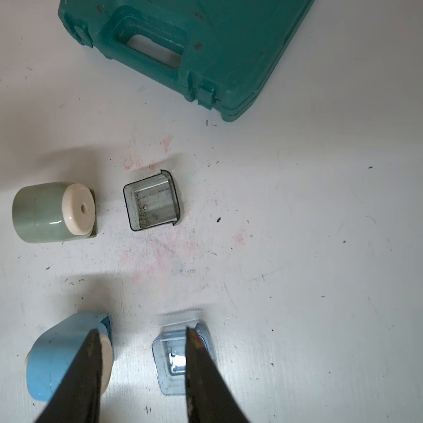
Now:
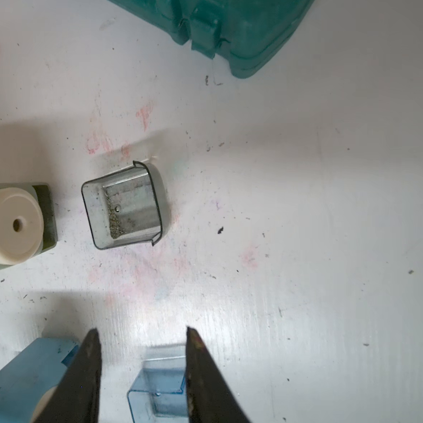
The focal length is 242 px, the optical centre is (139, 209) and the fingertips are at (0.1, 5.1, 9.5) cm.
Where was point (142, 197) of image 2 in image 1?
[163, 198]
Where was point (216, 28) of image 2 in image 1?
[212, 93]
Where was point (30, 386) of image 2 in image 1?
[80, 332]
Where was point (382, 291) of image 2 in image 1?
[328, 257]
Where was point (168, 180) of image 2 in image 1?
[181, 186]
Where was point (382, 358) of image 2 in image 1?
[333, 306]
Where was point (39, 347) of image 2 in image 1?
[78, 317]
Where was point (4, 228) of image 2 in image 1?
[77, 208]
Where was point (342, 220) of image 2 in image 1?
[297, 209]
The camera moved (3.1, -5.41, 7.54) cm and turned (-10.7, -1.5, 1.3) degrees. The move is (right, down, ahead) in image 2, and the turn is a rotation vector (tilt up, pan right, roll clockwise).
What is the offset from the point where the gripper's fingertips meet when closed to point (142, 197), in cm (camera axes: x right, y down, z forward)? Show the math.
Match in image 1: (163, 198)
Lens distortion: small
Without the rotation = (163, 198) rotated by (10.7, 1.5, -1.3) degrees = (169, 151)
Disparity in y = 151 - 197 = -46 px
Pixels from centre = 151 - 209 = -58 px
Depth = (focal length × move down - pixels from centre × move ahead) / disparity = (242 × (-5.41) - (-58) × 7.54) / (-46) = (-1309.22 - (-437.32)) / (-46) = -871.9 / (-46) = 19.0 cm
Right of the camera = (x - centre x) × depth / focal length = (142 - 139) × 19.0 / 242 = 0.2 cm
Down from the camera = (y - centre y) × depth / focal length = (197 - 209) × 19.0 / 242 = -0.9 cm
From the fingertips = (right, down, depth) - fingertips = (0.2, -0.9, 19.0) - (0.1, 5.1, 9.5) = (0.1, -6.0, 9.5) cm
Between the fingers? no
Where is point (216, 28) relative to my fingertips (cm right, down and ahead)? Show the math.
Match in image 1: (212, 93)
Lens distortion: small
Without the rotation = (212, 93) rotated by (10.7, 1.5, -1.3) degrees = (225, 28)
Disparity in x = 225 - 216 = 9 px, too small to triangulate
Estimated depth ≈ 12.8 cm
Right of the camera ≈ 4.0 cm
Down from the camera ≈ -8.9 cm
From the fingertips = (right, down, depth) - fingertips = (4.0, -8.9, 12.8) - (0.1, 5.1, 9.5) = (3.9, -14.0, 3.3) cm
Between the fingers? no
